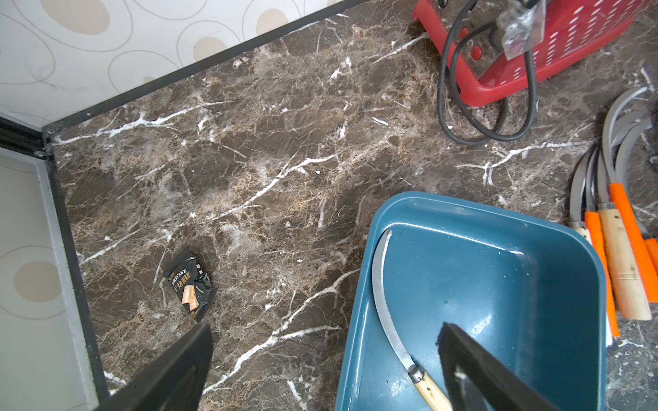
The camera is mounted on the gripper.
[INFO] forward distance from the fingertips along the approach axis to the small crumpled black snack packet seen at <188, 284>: 15.7 centimetres
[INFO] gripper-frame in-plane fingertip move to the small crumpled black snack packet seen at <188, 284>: Left: 17.6 centimetres, then down: 13.0 centimetres
